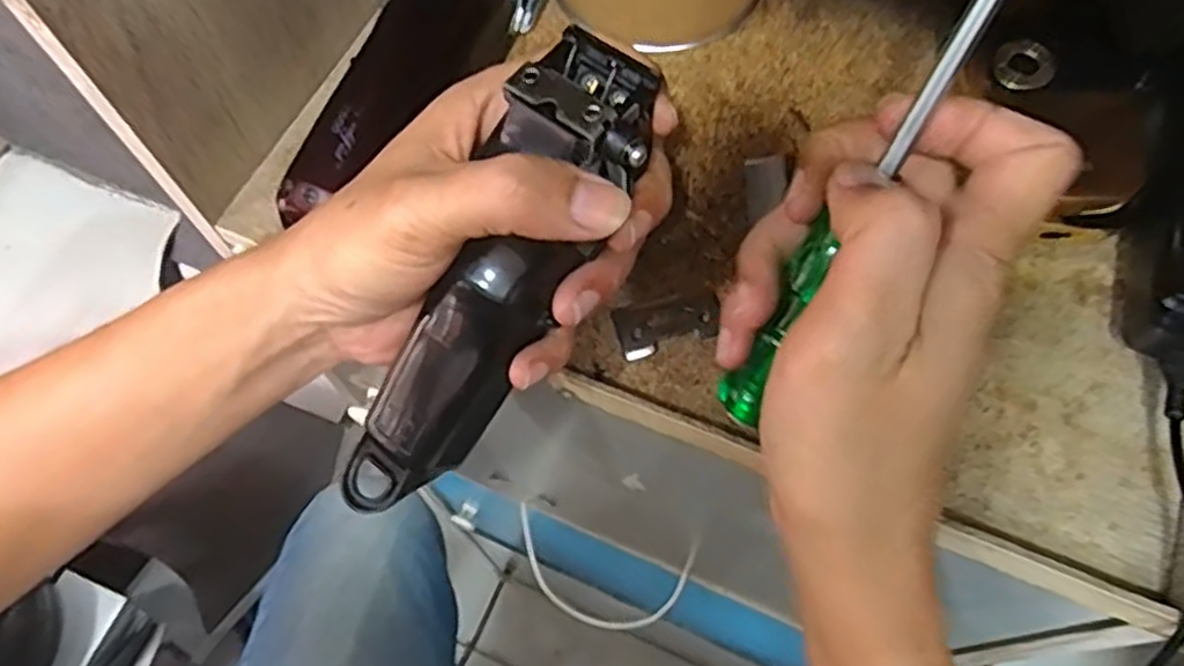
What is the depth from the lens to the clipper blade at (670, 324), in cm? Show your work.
Edge pixels: (614, 332), (719, 309)
Physical size across the line of sight ~ 4.2 cm
Size in pixels = sqrt((719 - 614)**2 + (332 - 309)**2) = 107 px
Focal length ~ 820 px
Depth = focal length * physical size / size in pixels = 820 * 4.2 / 107 = 32.2 cm
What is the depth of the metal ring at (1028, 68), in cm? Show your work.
Edge pixels: (992, 65), (1057, 65)
Physical size across the line of sight ~ 2.5 cm
Size in pixels = 1057 - 992 = 65 px
Depth = focal length * physical size / size in pixels = 820 * 2.5 / 65 = 31.5 cm
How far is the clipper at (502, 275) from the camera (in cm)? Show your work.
Edge pixels: (594, 34), (375, 513)
Physical size across the line of sight ~ 17.4 cm
Size in pixels = sqrt((594 - 375)**2 + (513 - 34)**2) = 527 px
Depth = focal length * physical size / size in pixels = 820 * 17.4 / 527 = 27.1 cm
